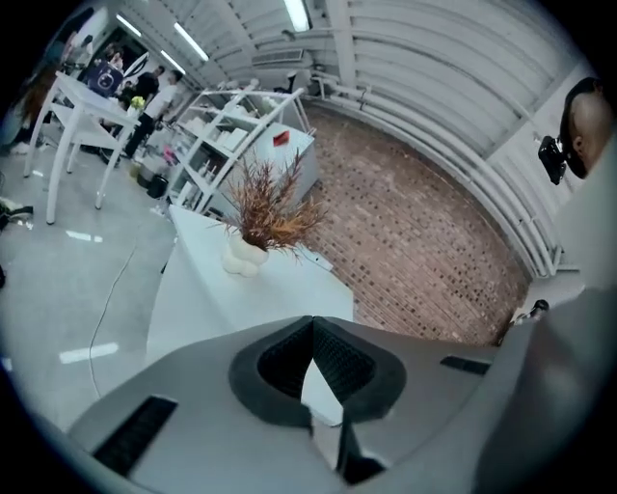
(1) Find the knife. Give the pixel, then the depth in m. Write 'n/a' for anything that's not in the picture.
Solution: n/a
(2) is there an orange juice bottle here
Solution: no
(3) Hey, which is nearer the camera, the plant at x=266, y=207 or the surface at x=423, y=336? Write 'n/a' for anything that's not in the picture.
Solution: the plant at x=266, y=207
